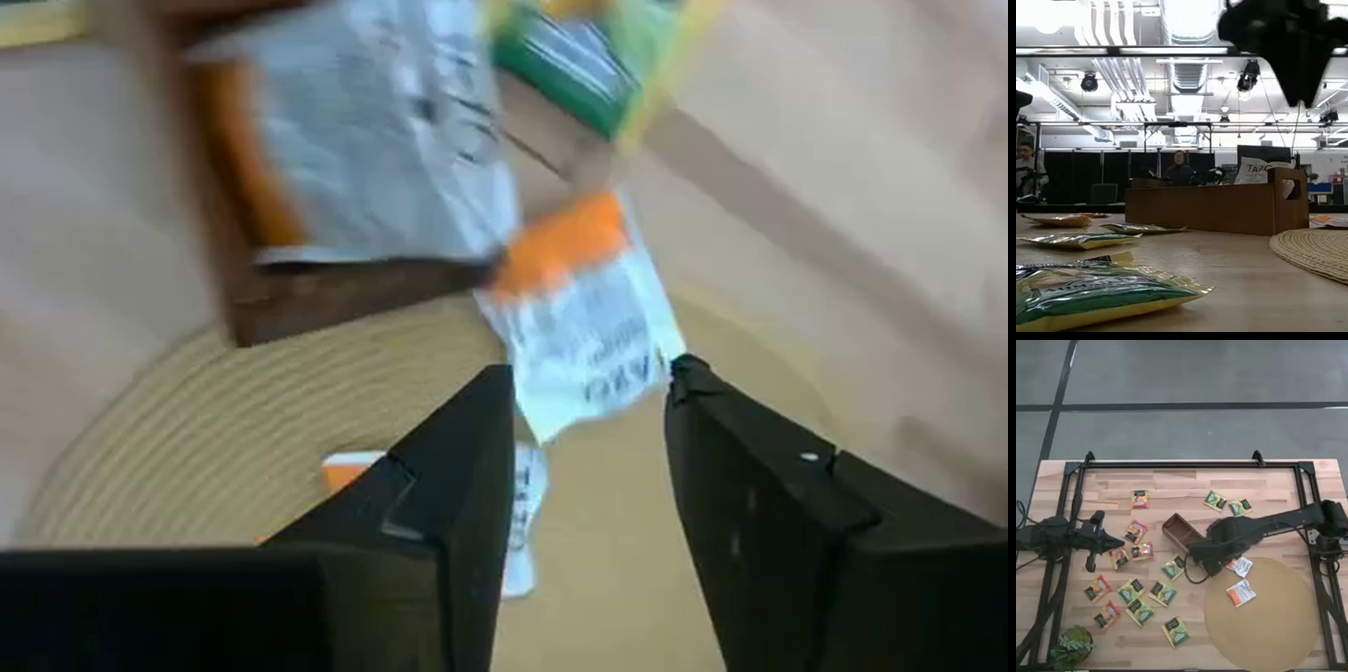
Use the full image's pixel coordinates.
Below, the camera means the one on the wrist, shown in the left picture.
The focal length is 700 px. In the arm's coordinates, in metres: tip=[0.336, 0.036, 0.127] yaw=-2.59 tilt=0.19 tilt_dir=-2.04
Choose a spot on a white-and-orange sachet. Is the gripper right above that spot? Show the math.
White-and-orange sachet: pixel (355, 115)
Spot straight below the gripper: (506, 241)
Error right in the image ≈ -0.043 m
Error up in the image ≈ 0.043 m
Image right, in the arm's axes = (cos(yaw), sin(yaw)) = (cos(-2.59), sin(-2.59)) = (-0.852, -0.524)
Image up, in the arm's axes = (-sin(yaw), cos(yaw)) = (0.524, -0.852)
Move = error right * image right + error up * image up = -0.043 * (-0.852, -0.524) + 0.043 * (0.524, -0.852) = (0.059, -0.014) m
New position = tip + move = (0.336, 0.036) + (0.059, -0.014) = (0.395, 0.022) m
Distance to move = sqrt(0.059^2 + (-0.014)^2) = 0.061 m
Lined up (within 0.02 m)? 0.061 >= 0.02, so no
